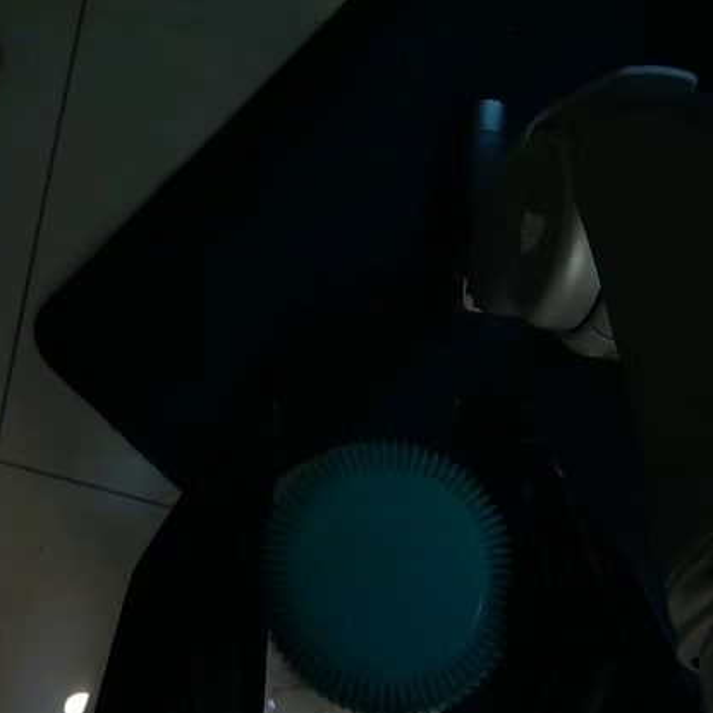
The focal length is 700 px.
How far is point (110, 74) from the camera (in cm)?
53.9
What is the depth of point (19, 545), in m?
0.62
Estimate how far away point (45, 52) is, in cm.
53.5
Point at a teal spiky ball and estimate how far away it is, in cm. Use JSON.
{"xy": [385, 538], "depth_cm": 7.7}
